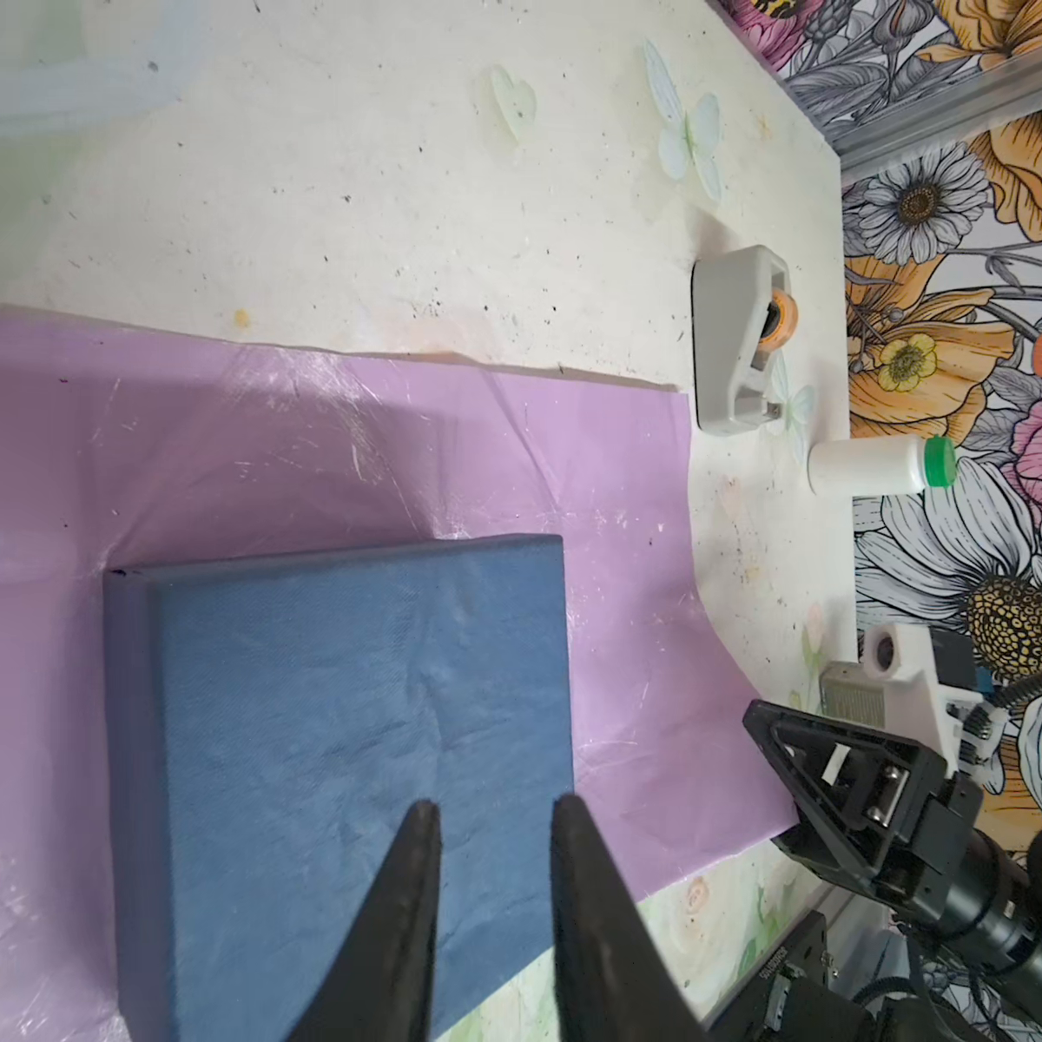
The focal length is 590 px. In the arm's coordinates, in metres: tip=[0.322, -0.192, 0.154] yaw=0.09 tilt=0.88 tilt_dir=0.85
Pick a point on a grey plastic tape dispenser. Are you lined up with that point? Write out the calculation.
Grey plastic tape dispenser: pixel (734, 344)
Going straight down, the gripper lands at: (310, 743)
Error right in the picture ≈ 0.319 m
Error up in the picture ≈ 0.181 m
Picture right, in the arm's axes = (cos(yaw), sin(yaw)) = (cos(0.09), sin(0.09)) = (0.996, 0.090)
Picture up, in the arm's axes = (-sin(yaw), cos(yaw)) = (-0.090, 0.996)
Move = error right × picture right + error up × picture up = 0.319 × (0.996, 0.090) + 0.181 × (-0.090, 0.996) = (0.301, 0.209) m
Target = tip + move = (0.322, -0.192) + (0.301, 0.209) = (0.623, 0.017) m
Distance to move = √(0.301² + 0.209²) = 0.366 m
Lined up (within 0.02 m)? 0.366 ≥ 0.02, so no
